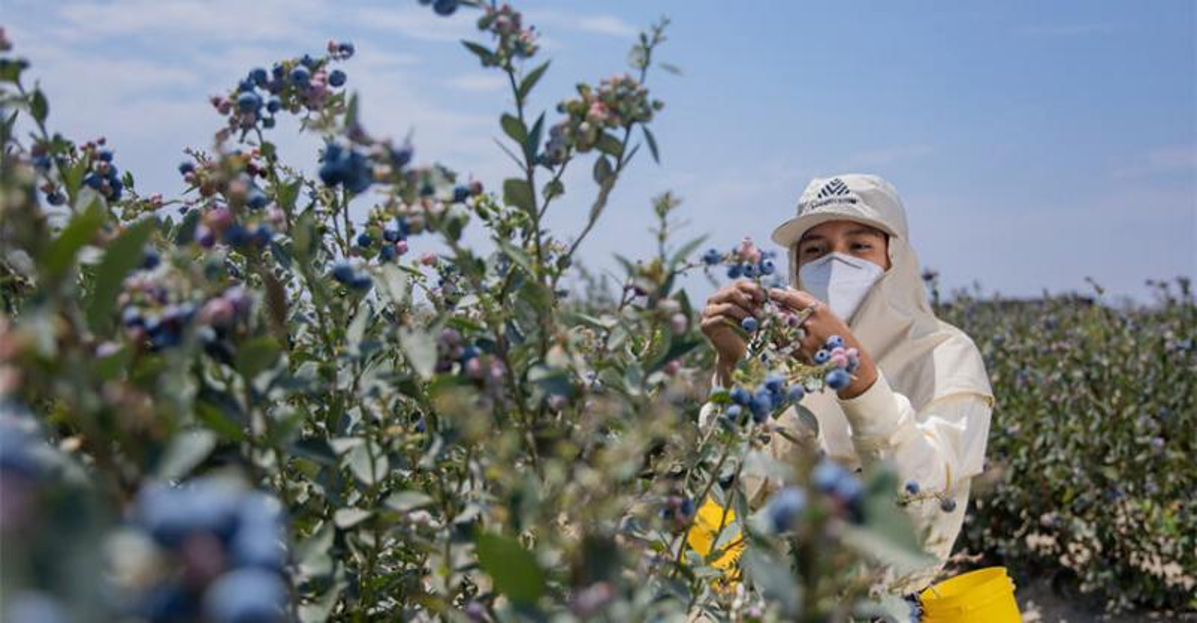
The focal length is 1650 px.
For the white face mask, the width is 0.4 feet.
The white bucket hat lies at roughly 9.4 feet from the camera.
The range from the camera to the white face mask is 9.3 feet.
